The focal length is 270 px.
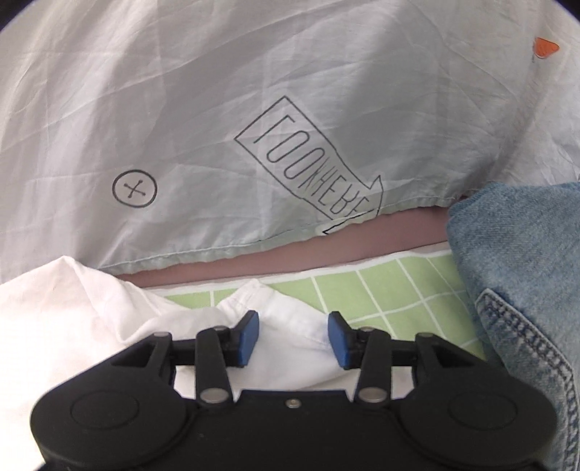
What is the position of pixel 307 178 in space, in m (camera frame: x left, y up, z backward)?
(-0.006, 0.043, -0.155)

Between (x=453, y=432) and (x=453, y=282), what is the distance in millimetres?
188

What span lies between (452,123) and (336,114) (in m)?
0.10

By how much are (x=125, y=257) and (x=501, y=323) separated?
220mm

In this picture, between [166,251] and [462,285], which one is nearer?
[166,251]

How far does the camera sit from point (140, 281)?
0.542ft

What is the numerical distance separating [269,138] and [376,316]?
0.13m

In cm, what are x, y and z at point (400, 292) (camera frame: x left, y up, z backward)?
(-7.6, -3.1, -18.9)

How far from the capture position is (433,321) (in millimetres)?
171

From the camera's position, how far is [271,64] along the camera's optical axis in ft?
0.34

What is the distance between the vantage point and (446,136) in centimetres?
16.8

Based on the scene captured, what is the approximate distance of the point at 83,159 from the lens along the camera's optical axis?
109 millimetres

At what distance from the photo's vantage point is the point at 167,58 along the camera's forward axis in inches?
3.59

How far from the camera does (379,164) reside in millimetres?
168

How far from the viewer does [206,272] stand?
0.18m

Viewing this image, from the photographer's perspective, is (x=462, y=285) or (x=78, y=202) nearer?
(x=78, y=202)

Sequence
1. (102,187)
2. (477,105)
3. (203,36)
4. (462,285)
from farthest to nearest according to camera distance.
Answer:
(462,285) > (477,105) > (102,187) > (203,36)

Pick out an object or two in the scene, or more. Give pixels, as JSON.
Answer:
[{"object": "white garment", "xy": [290, 326]}]
